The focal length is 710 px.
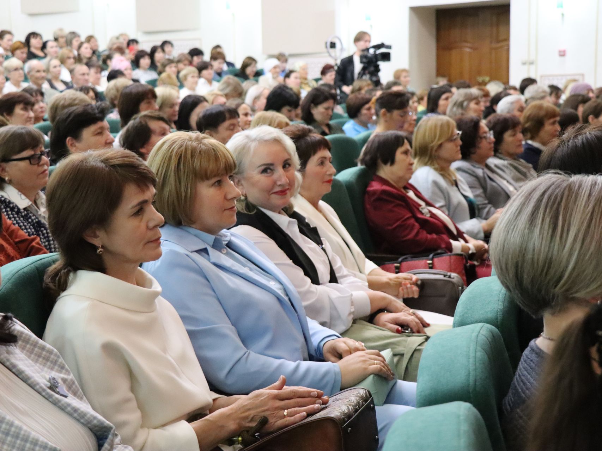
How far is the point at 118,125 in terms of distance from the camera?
590 centimetres

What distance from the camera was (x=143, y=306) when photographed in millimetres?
1599

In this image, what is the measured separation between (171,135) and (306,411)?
2.83 feet

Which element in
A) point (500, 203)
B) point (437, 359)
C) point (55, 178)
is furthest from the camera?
point (500, 203)

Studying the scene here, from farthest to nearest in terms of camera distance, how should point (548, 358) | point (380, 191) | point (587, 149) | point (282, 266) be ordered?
point (380, 191) → point (282, 266) → point (587, 149) → point (548, 358)

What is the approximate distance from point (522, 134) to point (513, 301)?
3.65 metres

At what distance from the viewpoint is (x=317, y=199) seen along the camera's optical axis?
9.85 feet

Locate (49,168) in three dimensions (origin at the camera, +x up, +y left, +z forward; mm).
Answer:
(252, 1117, 3129)

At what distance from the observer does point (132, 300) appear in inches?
62.1

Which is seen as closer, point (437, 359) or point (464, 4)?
point (437, 359)

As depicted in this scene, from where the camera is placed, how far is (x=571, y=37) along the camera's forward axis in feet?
40.2

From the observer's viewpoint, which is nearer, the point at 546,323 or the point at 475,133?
the point at 546,323

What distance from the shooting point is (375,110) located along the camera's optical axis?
5643 millimetres

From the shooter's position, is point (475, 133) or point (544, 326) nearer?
point (544, 326)

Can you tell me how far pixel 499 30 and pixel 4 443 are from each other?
13.9 meters

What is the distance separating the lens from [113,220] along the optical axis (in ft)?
5.21

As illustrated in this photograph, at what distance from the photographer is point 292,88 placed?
680cm

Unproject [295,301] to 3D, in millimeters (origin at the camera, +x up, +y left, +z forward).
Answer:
(-223, 18, 2084)

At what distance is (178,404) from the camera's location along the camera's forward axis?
1.57 meters

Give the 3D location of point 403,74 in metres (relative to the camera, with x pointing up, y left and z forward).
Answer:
(2.35, -1.60, 11.03)

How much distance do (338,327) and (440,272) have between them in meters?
0.73

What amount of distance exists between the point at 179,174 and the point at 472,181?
9.17ft

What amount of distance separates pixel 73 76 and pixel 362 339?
7.93 m
